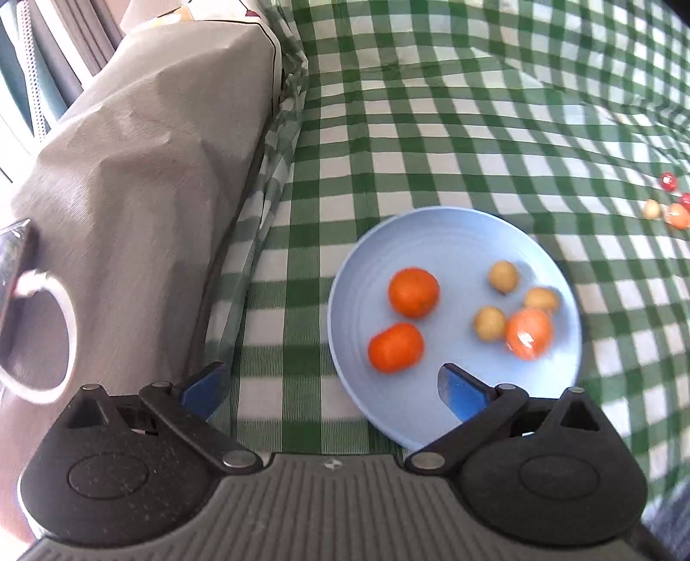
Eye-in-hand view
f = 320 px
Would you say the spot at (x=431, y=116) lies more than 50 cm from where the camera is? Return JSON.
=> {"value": false}
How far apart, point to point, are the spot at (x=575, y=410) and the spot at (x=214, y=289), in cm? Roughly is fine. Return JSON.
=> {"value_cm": 25}
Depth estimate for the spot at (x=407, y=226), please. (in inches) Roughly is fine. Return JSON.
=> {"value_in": 10}
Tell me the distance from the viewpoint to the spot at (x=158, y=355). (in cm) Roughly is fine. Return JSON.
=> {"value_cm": 16}
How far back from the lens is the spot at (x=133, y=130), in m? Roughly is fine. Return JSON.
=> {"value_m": 0.17}
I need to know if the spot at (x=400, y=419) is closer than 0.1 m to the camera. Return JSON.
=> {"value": false}
